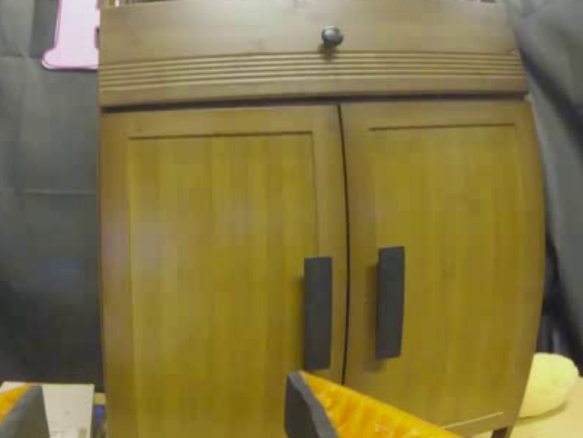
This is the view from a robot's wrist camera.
Of the spot at pixel (45, 26) and the spot at pixel (218, 312), the camera is farther from the spot at pixel (45, 26).
The distance of the shoe cabinet at (311, 66) from the spot at pixel (218, 312) is about 332 mm.
The distance between the lens and the shoe cabinet at (311, 66) is 511 mm.
The spot at pixel (393, 66) is at a depth of 521 mm.
